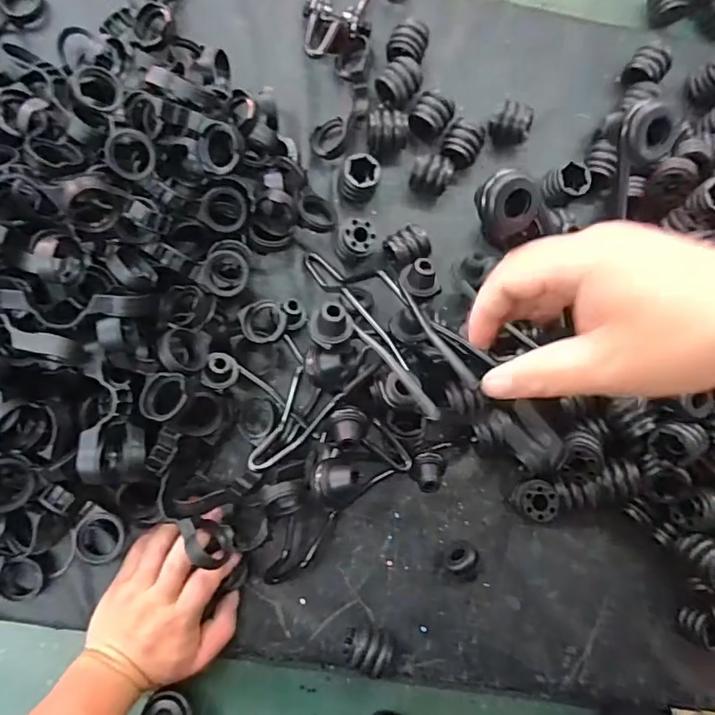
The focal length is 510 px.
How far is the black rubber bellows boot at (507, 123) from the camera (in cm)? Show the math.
Opposite edges: (510, 99), (510, 147)
Physical size: about 4.9 cm
Size in pixels = 147 - 99 = 48 px
Distance = focal length * physical size / size in pixels = 510 * 4.9 / 48 = 52.1 cm
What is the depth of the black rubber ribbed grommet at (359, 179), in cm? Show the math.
Opposite edges: (359, 153), (359, 205)
Physical size: about 5.2 cm
Size in pixels = 205 - 153 = 52 px
Distance = focal length * physical size / size in pixels = 510 * 5.2 / 52 = 51.0 cm
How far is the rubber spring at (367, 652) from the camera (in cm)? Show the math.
Opposite edges: (371, 625), (371, 678)
Physical size: about 4.8 cm
Size in pixels = 678 - 625 = 53 px
Distance = focal length * physical size / size in pixels = 510 * 4.8 / 53 = 46.2 cm
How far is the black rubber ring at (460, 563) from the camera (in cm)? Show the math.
Opposite edges: (463, 542), (463, 579)
Physical size: about 3.5 cm
Size in pixels = 579 - 542 = 37 px
Distance = focal length * physical size / size in pixels = 510 * 3.5 / 37 = 48.2 cm
